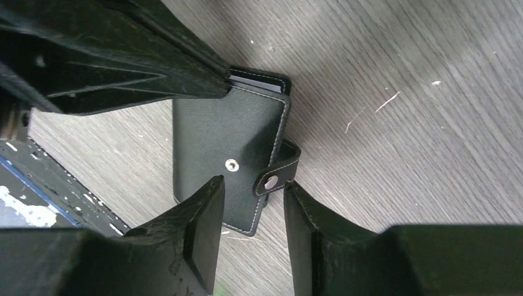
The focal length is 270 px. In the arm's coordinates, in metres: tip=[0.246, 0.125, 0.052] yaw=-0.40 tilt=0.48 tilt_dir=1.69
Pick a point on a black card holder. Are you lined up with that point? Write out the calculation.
Black card holder: pixel (231, 144)
Where the gripper would land: (253, 182)
Gap right in the picture ≈ -0.018 m
Gap up in the picture ≈ 0.015 m
Picture right, in the arm's axes = (cos(yaw), sin(yaw)) = (cos(-0.40), sin(-0.40)) = (0.921, -0.389)
Picture up, in the arm's axes = (-sin(yaw), cos(yaw)) = (0.389, 0.921)
Move = gap right × picture right + gap up × picture up = -0.018 × (0.921, -0.389) + 0.015 × (0.389, 0.921) = (-0.011, 0.021) m
Goal = tip + move = (0.246, 0.125) + (-0.011, 0.021) = (0.235, 0.146) m
Distance to move = √((-0.011)² + 0.021²) = 0.024 m
Lined up (within 0.02 m)? 0.024 ≥ 0.02, so no
